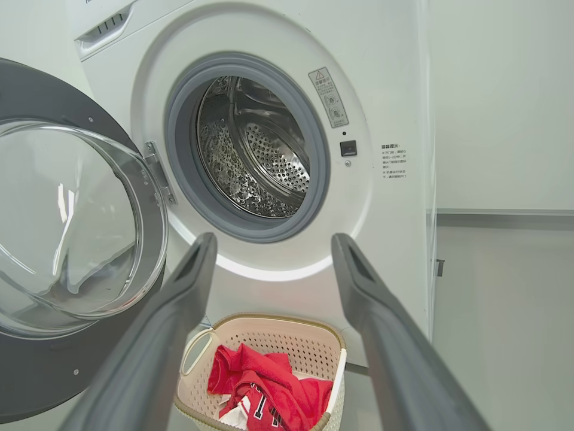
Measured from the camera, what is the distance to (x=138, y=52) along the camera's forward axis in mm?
485

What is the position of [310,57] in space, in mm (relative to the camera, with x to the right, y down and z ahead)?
(28, -202, 393)

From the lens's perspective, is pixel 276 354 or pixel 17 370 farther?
pixel 276 354

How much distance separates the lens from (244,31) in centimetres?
40.8

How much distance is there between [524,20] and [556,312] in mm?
662

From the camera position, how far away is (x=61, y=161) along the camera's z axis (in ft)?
1.20

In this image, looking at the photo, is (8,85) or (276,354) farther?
(276,354)

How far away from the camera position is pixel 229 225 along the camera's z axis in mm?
582

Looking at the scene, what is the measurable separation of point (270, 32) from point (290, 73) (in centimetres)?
5.6

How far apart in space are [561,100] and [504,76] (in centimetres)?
14.4

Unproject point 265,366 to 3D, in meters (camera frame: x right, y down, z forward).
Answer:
(-0.043, 0.295, 0.548)

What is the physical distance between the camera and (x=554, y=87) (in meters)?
0.75

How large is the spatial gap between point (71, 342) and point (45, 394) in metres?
0.07

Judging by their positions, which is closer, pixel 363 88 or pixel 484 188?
pixel 363 88

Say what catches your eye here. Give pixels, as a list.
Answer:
- steel drum (256, 155)

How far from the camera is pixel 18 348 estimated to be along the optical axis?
11.78 inches

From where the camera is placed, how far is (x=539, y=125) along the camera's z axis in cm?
79.8

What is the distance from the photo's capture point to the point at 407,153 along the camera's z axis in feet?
1.28
